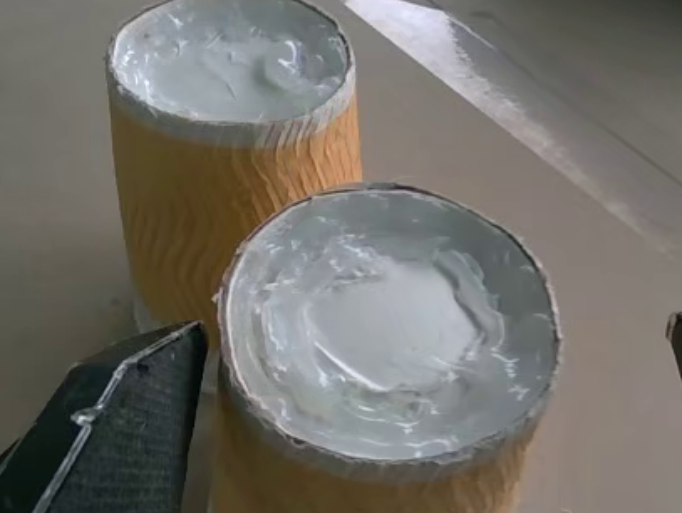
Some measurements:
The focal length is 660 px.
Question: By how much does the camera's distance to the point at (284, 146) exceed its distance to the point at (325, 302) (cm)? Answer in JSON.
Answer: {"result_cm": 2.8}

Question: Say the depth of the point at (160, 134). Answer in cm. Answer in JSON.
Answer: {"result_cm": 13.1}

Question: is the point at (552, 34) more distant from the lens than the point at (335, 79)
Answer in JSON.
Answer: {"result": true}

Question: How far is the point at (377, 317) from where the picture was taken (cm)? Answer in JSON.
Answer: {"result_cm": 10.2}

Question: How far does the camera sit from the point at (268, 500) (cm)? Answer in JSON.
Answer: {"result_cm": 10.2}

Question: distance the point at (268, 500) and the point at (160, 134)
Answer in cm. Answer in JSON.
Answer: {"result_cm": 7.2}

